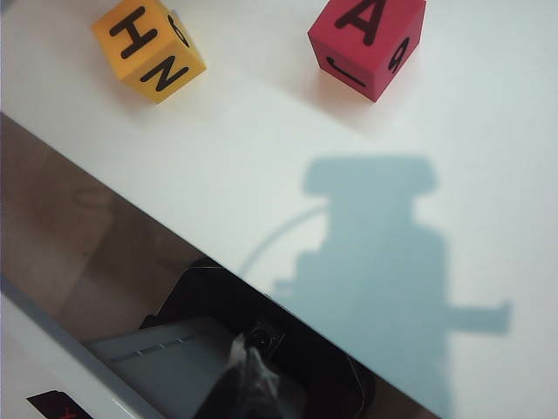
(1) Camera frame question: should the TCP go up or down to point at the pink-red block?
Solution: In the camera picture, the jaws need to travel toward the pink-red block by going up.
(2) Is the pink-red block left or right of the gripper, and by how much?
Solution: Laterally, the pink-red block lies away from the gripper tips by 0.052 m right.
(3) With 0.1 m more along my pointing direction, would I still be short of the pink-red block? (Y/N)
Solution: Y
